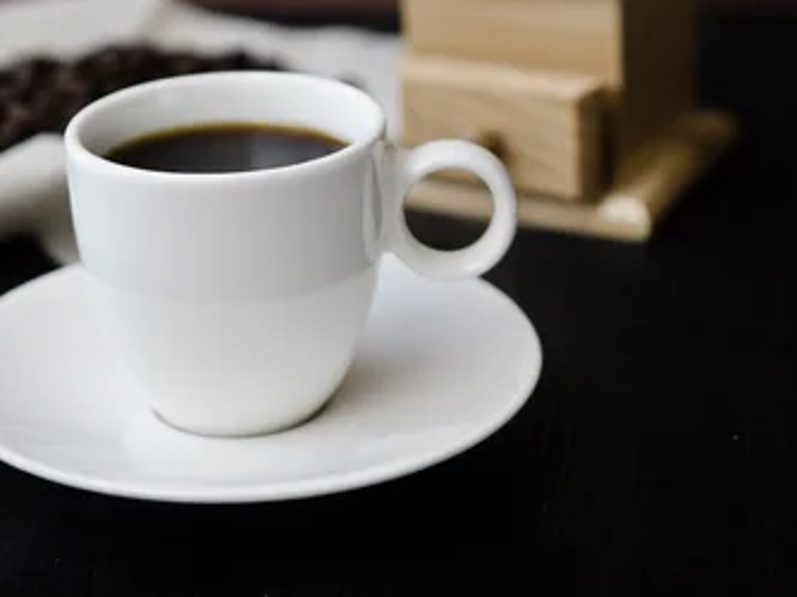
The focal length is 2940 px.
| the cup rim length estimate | 0.076 meters |
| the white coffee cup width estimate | 0.085 meters |
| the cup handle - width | 0.031 meters |
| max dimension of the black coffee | 0.060 meters |
